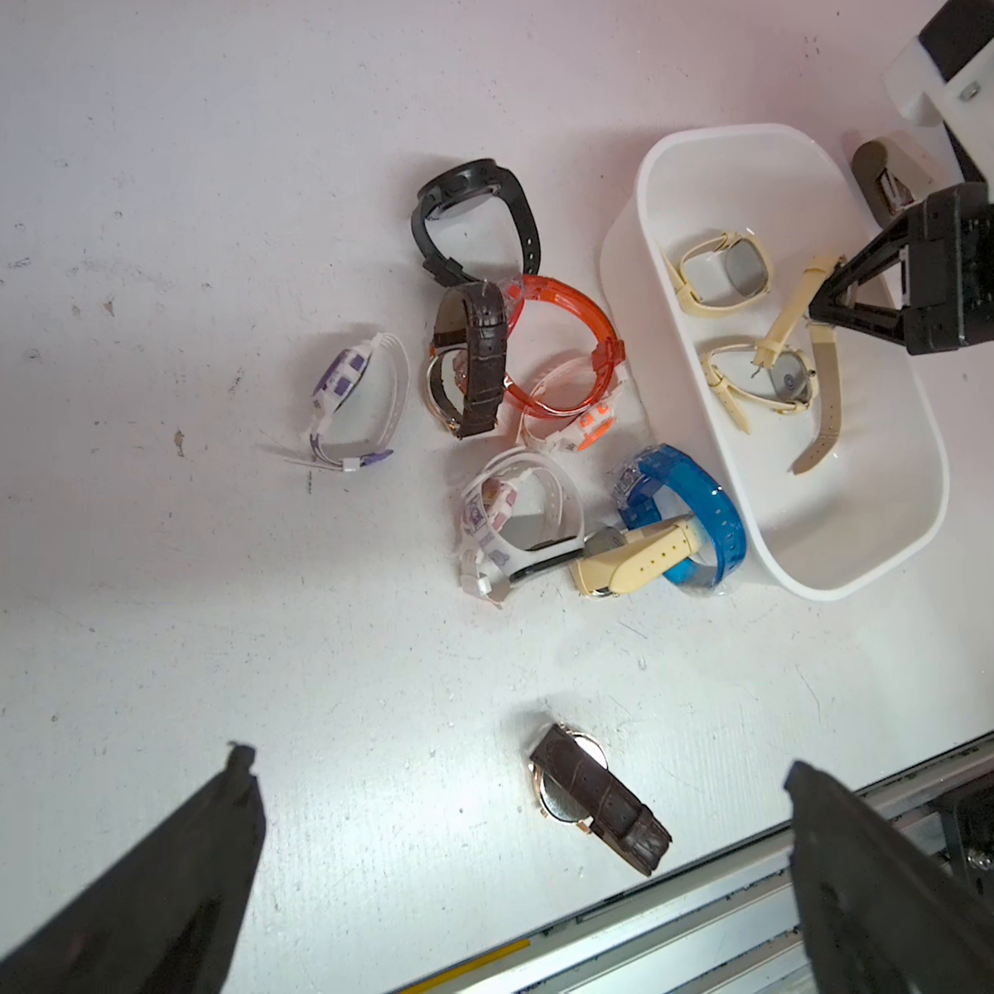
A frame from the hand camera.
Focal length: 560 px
Tell me whether the jaws would still fall short of the white storage box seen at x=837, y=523 once pushed 100 millimetres along their axis.
A) No
B) Yes
B)
Ignoring left-right and up-down, how far ahead of the fingers along the tool axis is the brown leather watch seen at x=627, y=826?
A) 44 millimetres
B) 85 millimetres
B)
Report the horizontal and vertical correction that brings the gripper in line with the brown leather watch seen at x=627, y=826.
A) left 46 millimetres / down 134 millimetres
B) right 46 millimetres / up 134 millimetres
C) left 46 millimetres / up 134 millimetres
D) right 46 millimetres / down 134 millimetres
D)
